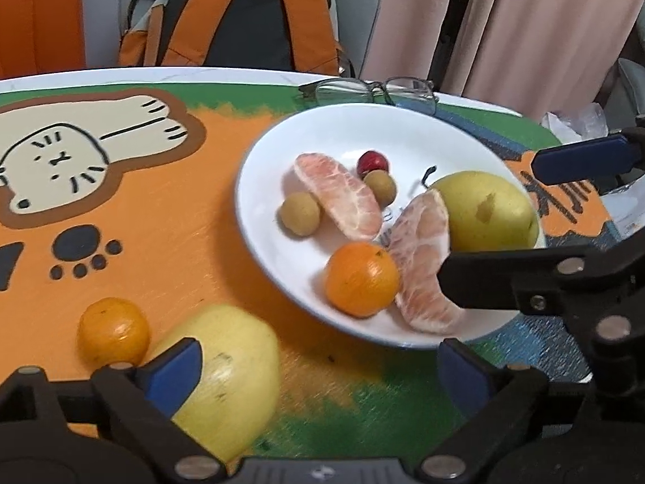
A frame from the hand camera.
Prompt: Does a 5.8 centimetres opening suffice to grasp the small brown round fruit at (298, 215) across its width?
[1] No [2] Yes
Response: 2

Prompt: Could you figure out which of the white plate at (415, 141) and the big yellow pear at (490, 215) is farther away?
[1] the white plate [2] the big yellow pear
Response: 1

